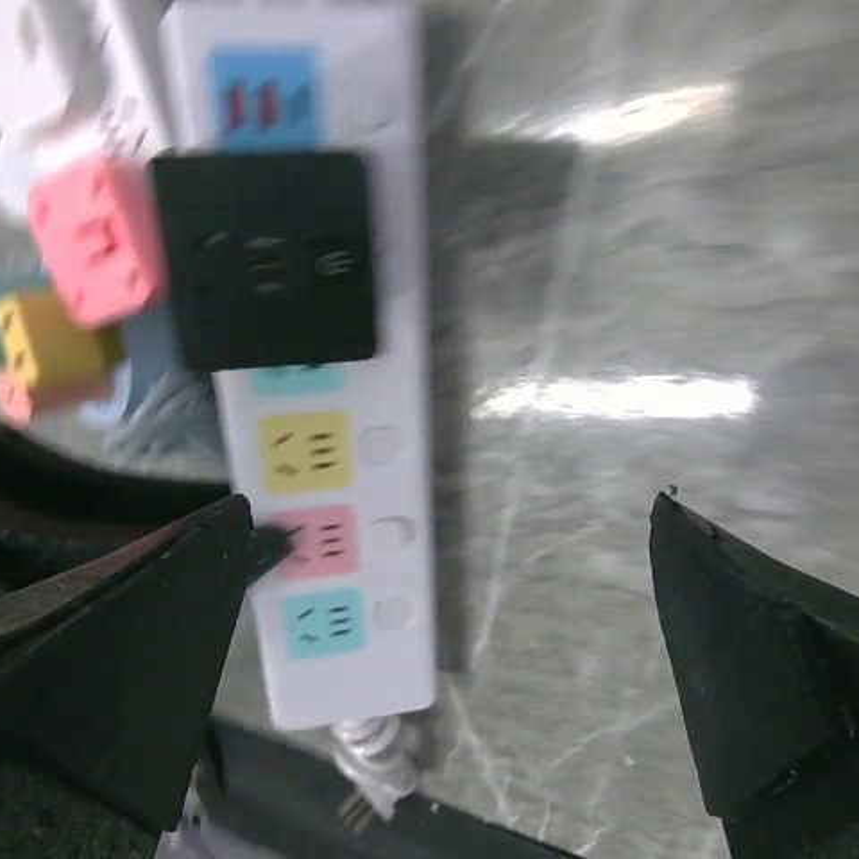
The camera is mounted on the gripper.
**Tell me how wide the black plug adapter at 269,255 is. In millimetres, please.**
54 millimetres

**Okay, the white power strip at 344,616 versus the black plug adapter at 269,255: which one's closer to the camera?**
the black plug adapter

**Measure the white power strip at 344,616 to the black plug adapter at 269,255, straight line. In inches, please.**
6.8 inches

